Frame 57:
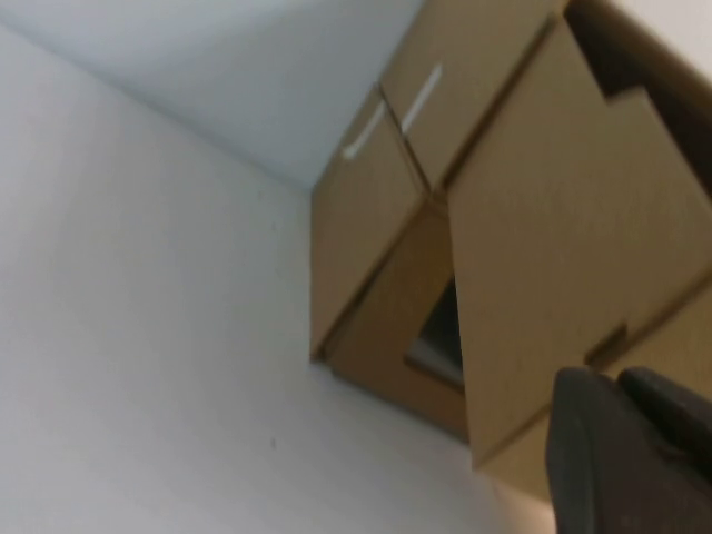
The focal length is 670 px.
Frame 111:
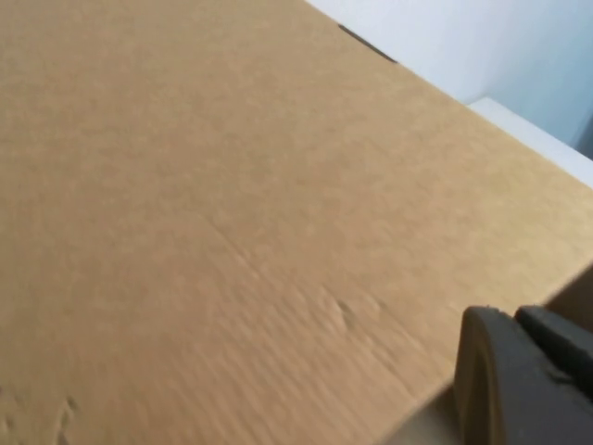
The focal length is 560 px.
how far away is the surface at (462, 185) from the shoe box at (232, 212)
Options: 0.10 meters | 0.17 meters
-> 0.10 meters
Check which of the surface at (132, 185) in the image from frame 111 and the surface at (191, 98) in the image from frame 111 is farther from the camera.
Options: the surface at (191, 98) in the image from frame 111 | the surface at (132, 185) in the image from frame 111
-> the surface at (191, 98) in the image from frame 111
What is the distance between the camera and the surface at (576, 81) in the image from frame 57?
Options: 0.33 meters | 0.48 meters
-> 0.33 meters
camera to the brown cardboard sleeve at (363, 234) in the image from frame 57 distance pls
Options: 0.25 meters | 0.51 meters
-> 0.51 meters
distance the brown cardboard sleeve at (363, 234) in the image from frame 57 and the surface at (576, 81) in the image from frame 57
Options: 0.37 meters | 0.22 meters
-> 0.22 meters
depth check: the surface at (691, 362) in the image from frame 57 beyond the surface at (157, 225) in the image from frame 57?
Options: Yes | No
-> No
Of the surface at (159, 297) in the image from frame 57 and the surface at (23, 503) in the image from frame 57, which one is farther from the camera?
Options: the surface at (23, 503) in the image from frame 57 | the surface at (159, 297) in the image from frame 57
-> the surface at (159, 297) in the image from frame 57
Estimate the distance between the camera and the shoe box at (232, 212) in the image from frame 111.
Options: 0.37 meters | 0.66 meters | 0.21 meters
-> 0.21 meters
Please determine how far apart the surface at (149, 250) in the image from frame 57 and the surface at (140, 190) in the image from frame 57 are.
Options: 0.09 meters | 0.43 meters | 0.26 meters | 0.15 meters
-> 0.09 meters
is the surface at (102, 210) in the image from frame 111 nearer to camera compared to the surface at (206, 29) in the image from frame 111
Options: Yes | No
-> Yes
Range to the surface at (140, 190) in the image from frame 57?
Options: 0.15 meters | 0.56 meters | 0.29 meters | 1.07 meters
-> 0.56 meters
